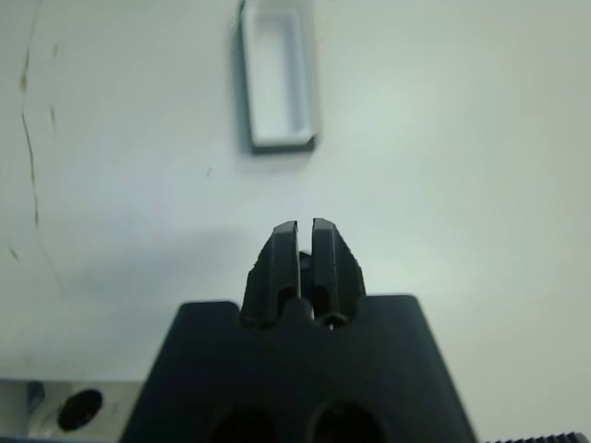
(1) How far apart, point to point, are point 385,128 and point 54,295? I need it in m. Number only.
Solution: 0.280
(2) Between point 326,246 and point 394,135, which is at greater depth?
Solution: point 394,135
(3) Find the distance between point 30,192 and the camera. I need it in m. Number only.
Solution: 0.190
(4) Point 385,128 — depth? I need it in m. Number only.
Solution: 0.230
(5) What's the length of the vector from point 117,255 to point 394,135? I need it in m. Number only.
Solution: 0.235
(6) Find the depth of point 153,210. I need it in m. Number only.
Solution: 0.202
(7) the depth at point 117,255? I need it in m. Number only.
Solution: 0.196
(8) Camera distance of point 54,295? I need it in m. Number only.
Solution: 0.188
